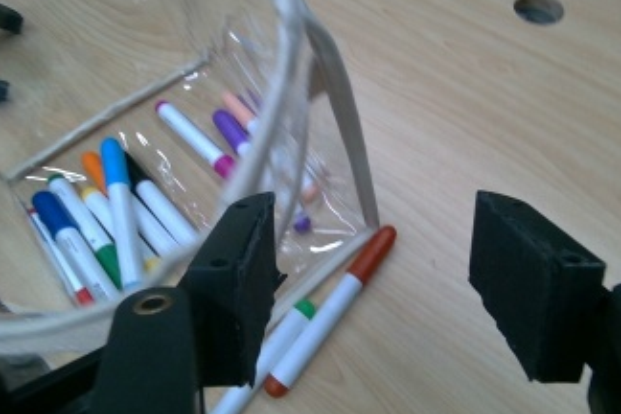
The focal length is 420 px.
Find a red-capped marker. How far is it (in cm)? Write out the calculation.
Position in the image: (284, 374)
Endpoints: (271, 393), (391, 226)
Apparent span = sqrt((391 - 271)^2 + (393 - 226)^2) = 206 px
Actual span ≈ 13.2 cm
Depth = focal length * actual span / apparent span = 420 * 13.2 / 206 = 26.9 cm
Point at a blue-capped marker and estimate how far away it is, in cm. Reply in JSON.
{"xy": [117, 183], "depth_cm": 30.2}
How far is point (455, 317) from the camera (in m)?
0.28
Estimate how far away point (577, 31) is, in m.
0.40
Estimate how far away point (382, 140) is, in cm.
34.9
